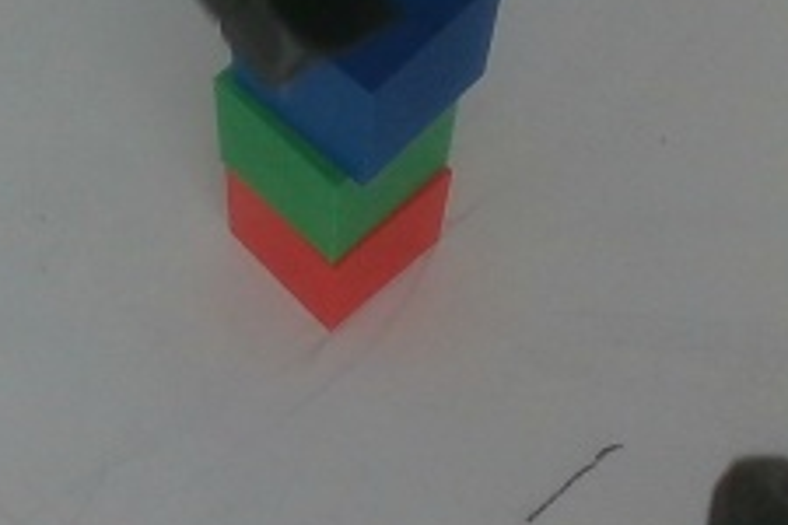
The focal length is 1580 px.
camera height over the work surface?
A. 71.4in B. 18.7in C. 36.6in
B
